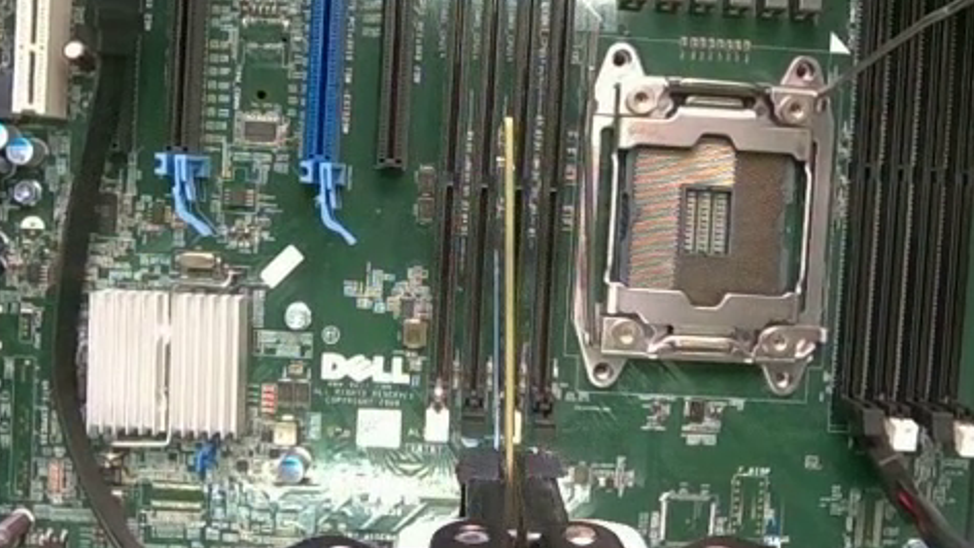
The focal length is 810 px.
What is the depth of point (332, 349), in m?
0.245
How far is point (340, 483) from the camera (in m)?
0.246
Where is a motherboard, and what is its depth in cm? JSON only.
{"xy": [493, 159], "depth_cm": 24.2}
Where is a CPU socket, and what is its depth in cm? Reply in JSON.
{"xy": [707, 178], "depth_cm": 24.3}
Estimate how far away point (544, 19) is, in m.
0.242
